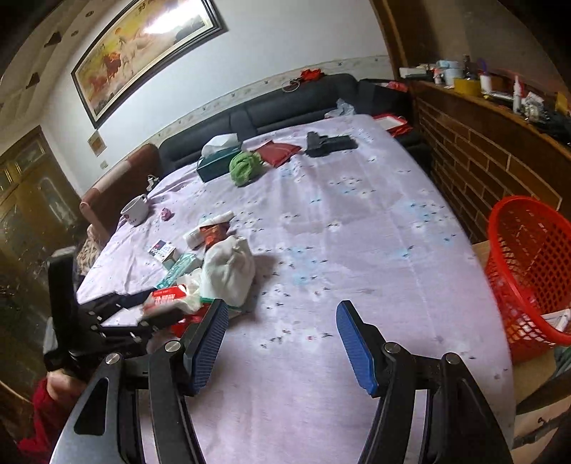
Would you say pixel <270, 59> sits under 36 in away from the camera? Return a boolean.
Answer:
false
Checking: how far is pixel <287, 310> from my camera right now?
Answer:
Around 8.9 in.
Estimate the distance that separates pixel <211, 107> and pixel <382, 107>.
Answer:
Straight line: 55.1 in.
